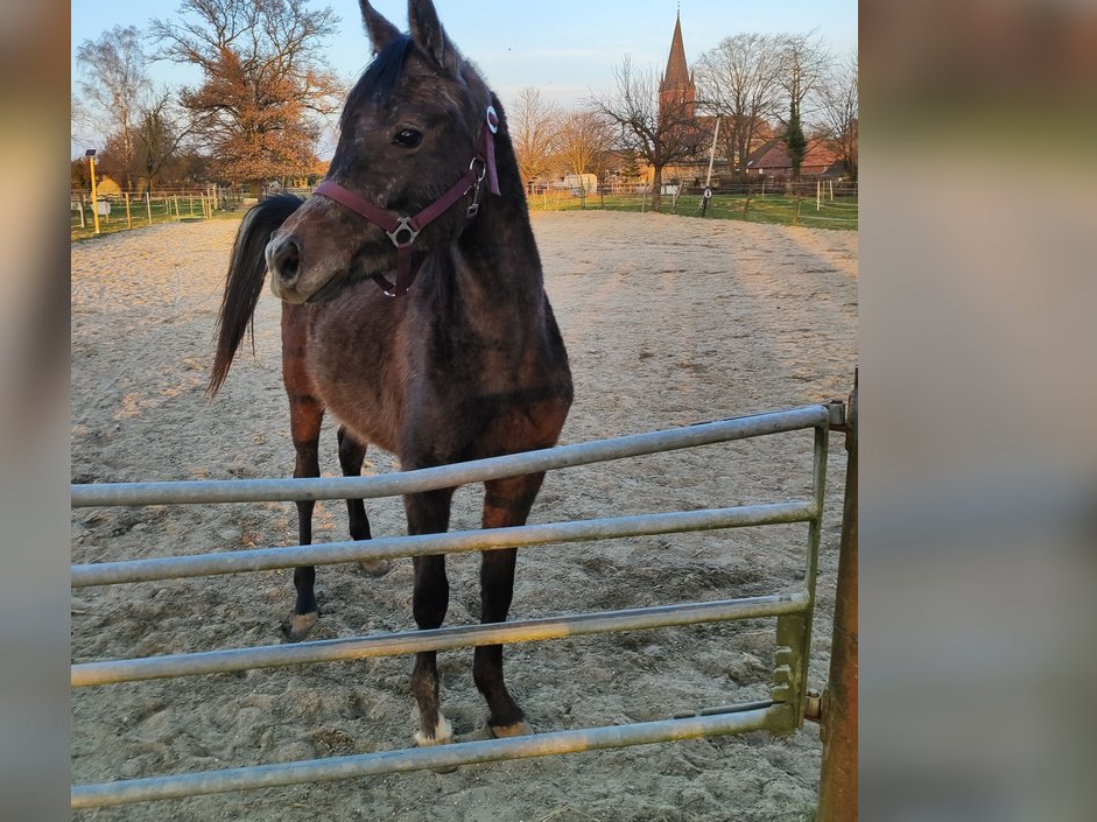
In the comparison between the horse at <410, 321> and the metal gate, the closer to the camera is the metal gate.
